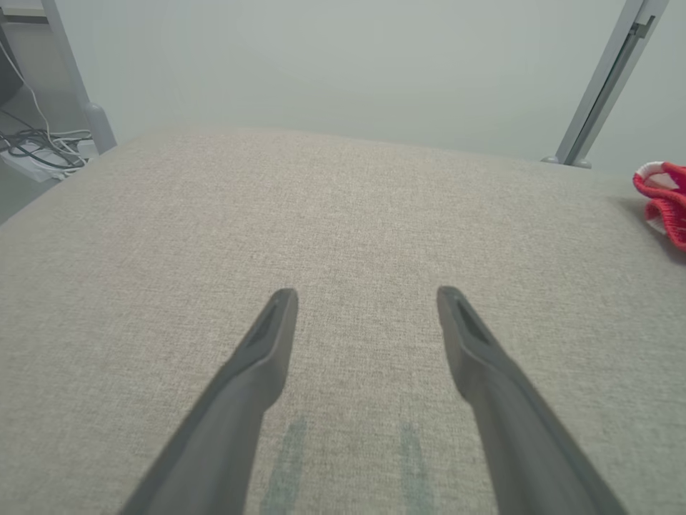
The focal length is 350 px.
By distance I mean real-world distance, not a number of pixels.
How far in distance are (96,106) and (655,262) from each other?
97.0 centimetres

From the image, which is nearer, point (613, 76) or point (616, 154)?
point (613, 76)

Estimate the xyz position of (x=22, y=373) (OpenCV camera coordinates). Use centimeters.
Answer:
(-15.2, 5.5, 16.9)

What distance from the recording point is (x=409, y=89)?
0.664m

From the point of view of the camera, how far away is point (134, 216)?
263mm

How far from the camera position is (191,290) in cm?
20.6

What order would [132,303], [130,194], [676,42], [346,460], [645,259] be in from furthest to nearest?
[676,42] → [130,194] → [645,259] → [132,303] → [346,460]

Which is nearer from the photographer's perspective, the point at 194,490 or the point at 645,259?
the point at 194,490

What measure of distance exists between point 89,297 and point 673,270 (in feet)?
1.252

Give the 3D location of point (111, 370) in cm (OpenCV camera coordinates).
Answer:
(-10.9, 5.4, 16.9)

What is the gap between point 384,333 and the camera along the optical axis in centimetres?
18.2

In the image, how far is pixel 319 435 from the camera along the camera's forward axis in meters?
0.145

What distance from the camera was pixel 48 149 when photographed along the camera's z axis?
109.6 centimetres

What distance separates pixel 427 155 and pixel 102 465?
344 mm

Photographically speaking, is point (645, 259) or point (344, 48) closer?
point (645, 259)

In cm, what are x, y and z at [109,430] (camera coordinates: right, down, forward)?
(-9.8, 7.3, 14.8)

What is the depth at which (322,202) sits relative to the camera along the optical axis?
0.905 feet

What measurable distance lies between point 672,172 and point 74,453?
0.411 meters

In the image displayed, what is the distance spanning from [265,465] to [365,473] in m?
0.040

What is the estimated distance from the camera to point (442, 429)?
14.6cm

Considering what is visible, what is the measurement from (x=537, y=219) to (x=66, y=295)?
12.63 inches

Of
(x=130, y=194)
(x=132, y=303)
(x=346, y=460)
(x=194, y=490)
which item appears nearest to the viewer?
(x=194, y=490)

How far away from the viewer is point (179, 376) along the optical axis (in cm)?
16.6
